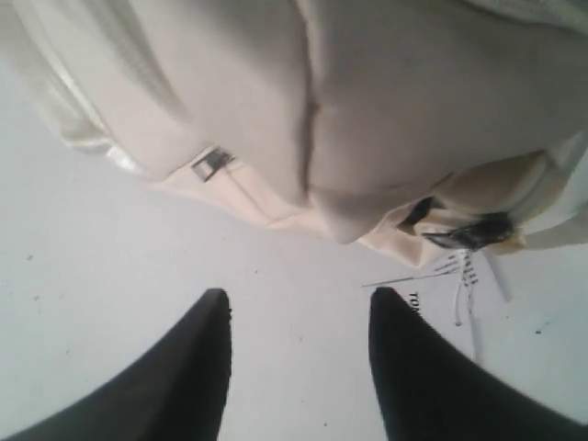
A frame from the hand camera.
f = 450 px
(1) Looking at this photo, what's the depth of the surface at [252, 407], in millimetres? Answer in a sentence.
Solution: From the lens, the surface at [252, 407] is about 302 millimetres away.
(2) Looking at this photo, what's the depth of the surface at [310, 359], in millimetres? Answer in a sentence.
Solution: From the lens, the surface at [310, 359] is about 303 millimetres away.
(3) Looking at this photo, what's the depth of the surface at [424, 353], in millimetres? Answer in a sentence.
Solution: From the lens, the surface at [424, 353] is about 84 millimetres away.
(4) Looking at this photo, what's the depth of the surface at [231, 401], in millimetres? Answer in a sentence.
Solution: From the lens, the surface at [231, 401] is about 301 millimetres away.
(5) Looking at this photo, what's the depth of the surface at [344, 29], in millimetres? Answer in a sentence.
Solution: From the lens, the surface at [344, 29] is about 136 millimetres away.
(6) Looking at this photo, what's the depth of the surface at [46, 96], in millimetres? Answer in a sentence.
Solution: From the lens, the surface at [46, 96] is about 247 millimetres away.
